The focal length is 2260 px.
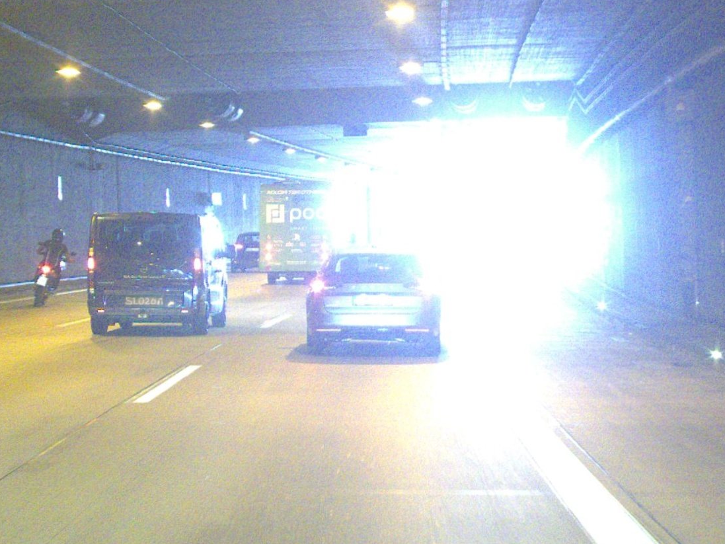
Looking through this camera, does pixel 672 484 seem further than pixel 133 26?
No

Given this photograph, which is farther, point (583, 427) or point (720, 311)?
point (720, 311)

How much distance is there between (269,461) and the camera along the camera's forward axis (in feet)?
50.9

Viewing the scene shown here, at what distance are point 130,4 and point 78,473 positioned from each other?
65.0 feet

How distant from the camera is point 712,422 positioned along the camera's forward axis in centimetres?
1924

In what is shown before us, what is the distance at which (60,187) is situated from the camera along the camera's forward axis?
215ft

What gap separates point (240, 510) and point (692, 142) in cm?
2846

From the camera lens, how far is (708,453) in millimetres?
16396

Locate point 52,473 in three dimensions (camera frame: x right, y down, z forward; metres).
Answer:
(-2.03, 1.31, 14.79)

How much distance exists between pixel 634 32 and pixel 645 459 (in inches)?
989

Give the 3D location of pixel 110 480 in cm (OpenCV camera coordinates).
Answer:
(-160, 131, 1431)

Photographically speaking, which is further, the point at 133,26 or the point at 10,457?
the point at 133,26

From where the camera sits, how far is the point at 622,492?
45.1ft

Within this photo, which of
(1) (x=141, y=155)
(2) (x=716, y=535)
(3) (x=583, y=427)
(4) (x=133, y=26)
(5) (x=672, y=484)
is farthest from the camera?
(1) (x=141, y=155)

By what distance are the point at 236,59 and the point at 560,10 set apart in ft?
32.5

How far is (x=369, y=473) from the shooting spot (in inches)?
584

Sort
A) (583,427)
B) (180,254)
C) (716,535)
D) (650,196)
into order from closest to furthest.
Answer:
(716,535) → (583,427) → (180,254) → (650,196)

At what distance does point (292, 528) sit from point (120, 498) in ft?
5.83

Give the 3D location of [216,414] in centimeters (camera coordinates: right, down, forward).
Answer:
(-126, 122, 1955)

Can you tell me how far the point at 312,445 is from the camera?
16.8 metres

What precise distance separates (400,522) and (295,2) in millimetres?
23051

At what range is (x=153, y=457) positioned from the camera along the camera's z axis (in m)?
16.0

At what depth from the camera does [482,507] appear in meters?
12.9
